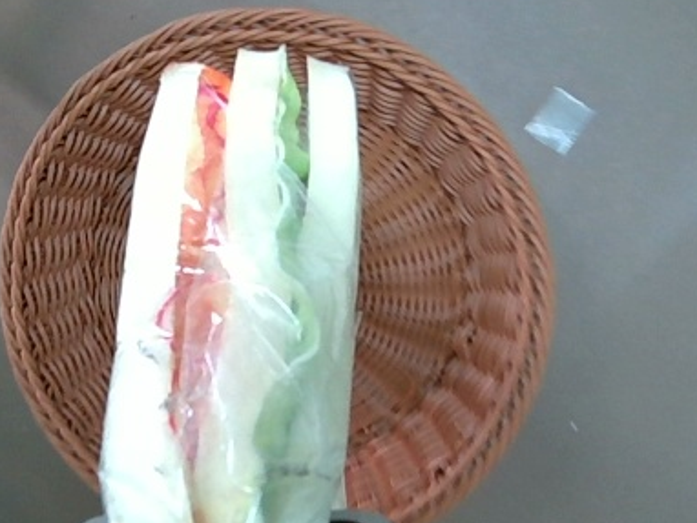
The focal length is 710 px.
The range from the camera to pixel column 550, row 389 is 42.8 centimetres.
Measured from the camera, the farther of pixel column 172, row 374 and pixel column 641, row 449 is pixel column 641, row 449.
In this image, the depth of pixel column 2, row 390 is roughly 44.4 centimetres.
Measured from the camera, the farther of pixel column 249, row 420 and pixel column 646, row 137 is pixel column 646, row 137.
